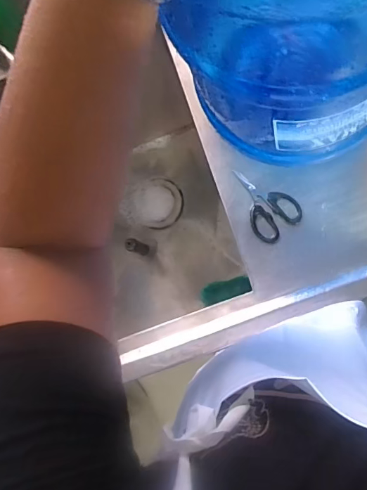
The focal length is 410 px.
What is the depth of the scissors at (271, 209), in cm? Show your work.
Edges: (236, 178), (302, 209)
Real size across the view ≈ 9.8 cm
Size in the image = √((302 − 236)² + (209 − 178)²) = 73 px
Depth = focal length × real size / size in the image = 410 × 9.8 / 73 = 55.0 cm
